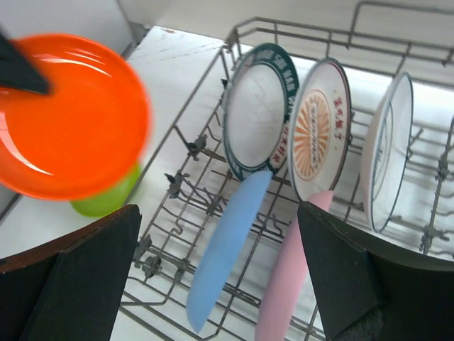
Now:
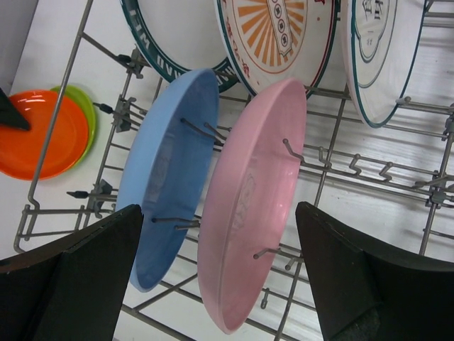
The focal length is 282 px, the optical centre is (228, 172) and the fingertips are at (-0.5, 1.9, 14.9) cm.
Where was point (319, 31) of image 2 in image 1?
[335, 156]
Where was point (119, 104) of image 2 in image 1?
[177, 177]
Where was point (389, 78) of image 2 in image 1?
[383, 199]
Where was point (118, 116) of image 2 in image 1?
[174, 186]
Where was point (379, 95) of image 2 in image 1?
[376, 209]
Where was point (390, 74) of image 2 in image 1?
[384, 197]
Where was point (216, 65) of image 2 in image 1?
[258, 164]
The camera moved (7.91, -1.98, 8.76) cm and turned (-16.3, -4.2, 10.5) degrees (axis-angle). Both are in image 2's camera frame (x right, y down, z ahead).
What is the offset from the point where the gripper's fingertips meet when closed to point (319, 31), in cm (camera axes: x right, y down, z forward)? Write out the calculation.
Same point in image 1: (335, 156)
Lens distortion: small
With the camera's turn undone = (335, 156) rotated by (16.3, 4.2, -10.5) degrees = (355, 46)
Shift in x = 355 − 319 = 36 px
Pixels from centre = 355 − 228 = 127 px
Depth = (focal length × move right − pixels from centre × move ahead) ÷ shift = (282 × 7.91 − 127 × 8.76) ÷ 36 = (2230.62 − 1112.52) ÷ 36 = 1118.1 ÷ 36 = 31.1 cm
Right of the camera ≈ 10.2 cm
Down from the camera ≈ -15.8 cm
From the fingertips = (right, down, depth) − fingertips = (10.2, -15.8, 31.1) − (-0.5, 1.9, 14.9) = (10.7, -17.7, 16.2) cm
Between the fingers? no
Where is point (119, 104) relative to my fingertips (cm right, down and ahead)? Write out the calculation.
Same point in image 1: (177, 177)
Lens distortion: small
With the camera's turn undone = (177, 177) rotated by (16.3, 4.2, -10.5) degrees = (191, 103)
Shift in x = 191 − 119 = 72 px
Pixels from centre = 191 − 228 = -37 px
Depth = (focal length × move right − pixels from centre × move ahead) ÷ shift = (282 × 7.91 − (-37) × 8.76) ÷ 72 = (2230.62 − (-324.12)) ÷ 72 = 2554.74 ÷ 72 = 35.5 cm
Right of the camera ≈ -13.8 cm
Down from the camera ≈ -8.7 cm
From the fingertips = (right, down, depth) − fingertips = (-13.8, -8.7, 35.5) − (-0.5, 1.9, 14.9) = (-13.3, -10.6, 20.6) cm
Between the fingers? no
